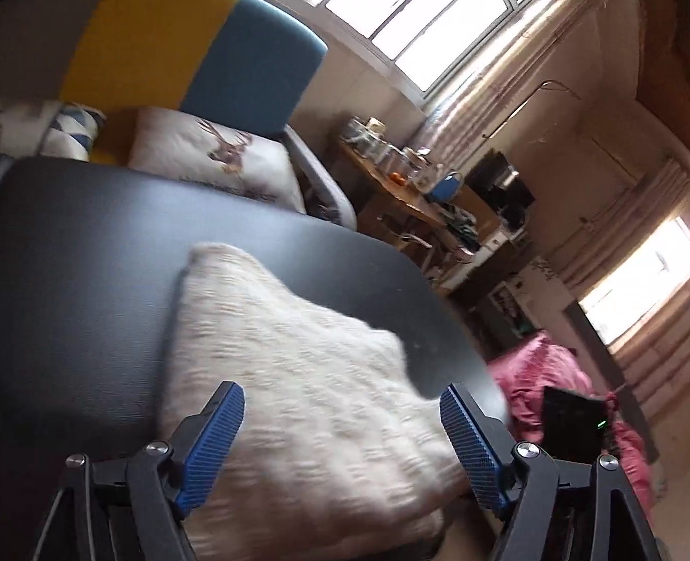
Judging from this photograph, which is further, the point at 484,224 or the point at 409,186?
the point at 484,224

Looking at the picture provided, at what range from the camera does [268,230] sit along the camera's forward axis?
18.02 inches

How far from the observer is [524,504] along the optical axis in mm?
50

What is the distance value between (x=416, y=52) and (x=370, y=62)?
12.07 inches

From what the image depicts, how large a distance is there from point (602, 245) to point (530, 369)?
188.4 centimetres

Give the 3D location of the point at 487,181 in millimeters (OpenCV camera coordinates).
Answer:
(1121, -796, 2190)

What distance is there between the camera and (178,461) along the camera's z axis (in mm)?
65

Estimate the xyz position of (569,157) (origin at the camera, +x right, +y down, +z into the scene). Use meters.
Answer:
(2.073, -1.168, 2.158)

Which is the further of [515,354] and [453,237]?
[453,237]

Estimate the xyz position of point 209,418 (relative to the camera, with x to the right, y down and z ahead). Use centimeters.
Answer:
(-4.4, 4.4, 8.7)

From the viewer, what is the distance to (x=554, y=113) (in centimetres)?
183.0

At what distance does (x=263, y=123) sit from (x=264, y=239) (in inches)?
25.25

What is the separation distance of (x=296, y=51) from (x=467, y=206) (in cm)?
163.7

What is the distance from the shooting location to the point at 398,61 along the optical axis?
4.095 ft

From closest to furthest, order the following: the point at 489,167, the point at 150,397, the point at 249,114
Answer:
1. the point at 150,397
2. the point at 249,114
3. the point at 489,167

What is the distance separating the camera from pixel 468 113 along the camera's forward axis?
134.4cm

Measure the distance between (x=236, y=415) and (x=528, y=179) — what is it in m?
3.071

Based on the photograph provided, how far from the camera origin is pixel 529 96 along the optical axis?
1.449m

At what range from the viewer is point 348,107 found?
4.200 ft

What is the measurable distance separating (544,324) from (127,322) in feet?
9.326

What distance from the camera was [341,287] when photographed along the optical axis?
0.483 m

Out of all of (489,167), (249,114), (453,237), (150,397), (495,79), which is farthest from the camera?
(489,167)

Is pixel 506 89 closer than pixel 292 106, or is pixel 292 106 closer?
pixel 292 106
